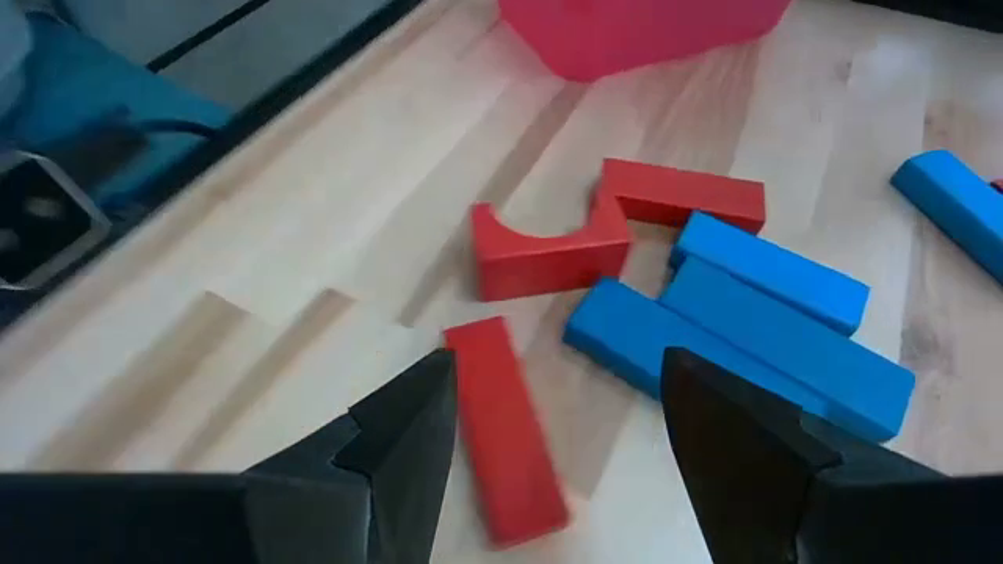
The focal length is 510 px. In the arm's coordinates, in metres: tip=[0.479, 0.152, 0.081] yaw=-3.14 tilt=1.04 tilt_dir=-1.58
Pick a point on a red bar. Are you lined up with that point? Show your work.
Red bar: pixel (505, 426)
Going straight down, the gripper lands at: (541, 471)
Error right in the image ≈ -0.011 m
Error up in the image ≈ 0.014 m
Image right, in the arm's axes = (cos(yaw), sin(yaw)) = (cos(-3.14), sin(-3.14)) = (-1.000, -0.002)
Image up, in the arm's axes = (-sin(yaw), cos(yaw)) = (0.002, -1.000)
Move = error right * image right + error up * image up = -0.011 * (-1.000, -0.002) + 0.014 * (0.002, -1.000) = (0.011, -0.014) m
Target = tip + move = (0.479, 0.152) + (0.011, -0.014) = (0.490, 0.138) m
Distance to move = sqrt(0.011^2 + (-0.014)^2) = 0.018 m
Lined up (within 0.02 m)? 0.018 < 0.02, so yes
